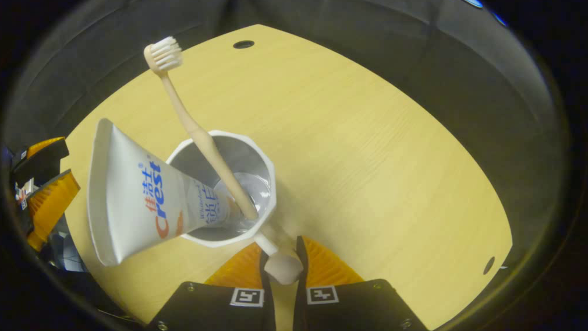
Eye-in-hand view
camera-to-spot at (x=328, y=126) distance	11.6 inches
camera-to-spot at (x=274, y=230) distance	9.1 inches
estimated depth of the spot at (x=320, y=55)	14.9 inches
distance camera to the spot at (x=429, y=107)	13.1 inches
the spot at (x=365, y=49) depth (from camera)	14.5 inches
